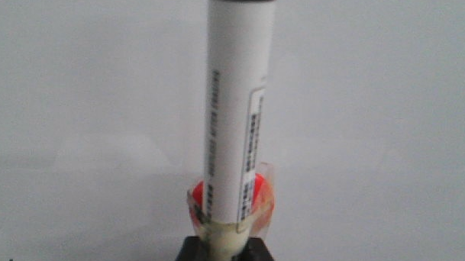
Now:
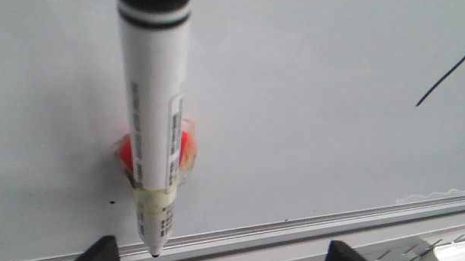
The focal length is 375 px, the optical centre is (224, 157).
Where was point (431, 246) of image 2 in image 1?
out of view
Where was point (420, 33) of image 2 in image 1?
out of view
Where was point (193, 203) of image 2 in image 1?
out of view
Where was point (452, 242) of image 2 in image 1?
out of view
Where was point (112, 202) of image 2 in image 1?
out of view
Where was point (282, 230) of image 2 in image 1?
out of view
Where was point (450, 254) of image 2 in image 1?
out of view
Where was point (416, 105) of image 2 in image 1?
out of view
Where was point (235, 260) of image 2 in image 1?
out of view
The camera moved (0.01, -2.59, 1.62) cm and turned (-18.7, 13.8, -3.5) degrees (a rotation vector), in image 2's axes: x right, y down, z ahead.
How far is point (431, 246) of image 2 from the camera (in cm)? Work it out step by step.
Same point in image 1: out of view, so can't triangulate
Depth by eye ≈ 44.5 cm
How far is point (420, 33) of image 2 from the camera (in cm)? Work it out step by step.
Same point in image 1: out of view, so can't triangulate
Depth by eye ≈ 14.8 cm
